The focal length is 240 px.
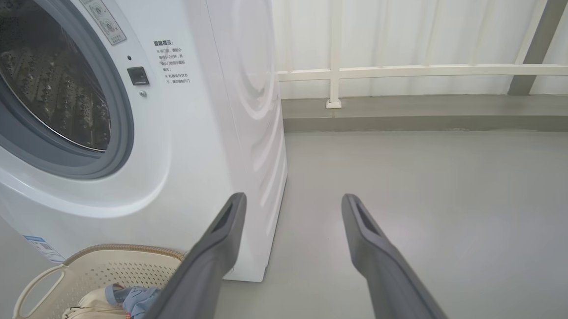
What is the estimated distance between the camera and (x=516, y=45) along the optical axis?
2.956 feet

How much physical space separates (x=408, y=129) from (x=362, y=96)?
0.29m

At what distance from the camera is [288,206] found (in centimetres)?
72.4

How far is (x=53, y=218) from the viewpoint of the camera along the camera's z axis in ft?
1.56

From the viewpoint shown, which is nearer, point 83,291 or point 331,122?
point 83,291

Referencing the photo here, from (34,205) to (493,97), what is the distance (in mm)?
1587

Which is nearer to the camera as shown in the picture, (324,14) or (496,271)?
(496,271)

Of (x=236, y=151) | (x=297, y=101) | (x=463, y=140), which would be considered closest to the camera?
(x=236, y=151)

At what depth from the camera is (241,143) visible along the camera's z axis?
0.38 meters

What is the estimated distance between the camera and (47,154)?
1.366 feet

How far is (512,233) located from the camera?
1.840ft

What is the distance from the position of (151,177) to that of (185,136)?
12.5 centimetres

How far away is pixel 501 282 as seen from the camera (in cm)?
47.2

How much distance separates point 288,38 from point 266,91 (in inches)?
23.37

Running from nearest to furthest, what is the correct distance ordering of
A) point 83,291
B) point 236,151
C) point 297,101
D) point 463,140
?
point 236,151 < point 83,291 < point 463,140 < point 297,101

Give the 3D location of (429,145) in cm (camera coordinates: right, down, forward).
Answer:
(54.9, -5.1, 91.1)

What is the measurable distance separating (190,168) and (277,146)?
13.61 inches

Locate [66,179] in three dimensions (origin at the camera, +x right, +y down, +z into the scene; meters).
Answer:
(-0.391, 0.036, 0.428)

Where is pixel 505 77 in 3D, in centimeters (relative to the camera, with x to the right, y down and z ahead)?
(97.8, -36.1, 103.4)

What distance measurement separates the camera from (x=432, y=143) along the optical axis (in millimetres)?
921

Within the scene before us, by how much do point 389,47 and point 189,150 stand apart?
98.5 cm

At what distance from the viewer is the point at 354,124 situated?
3.427 ft
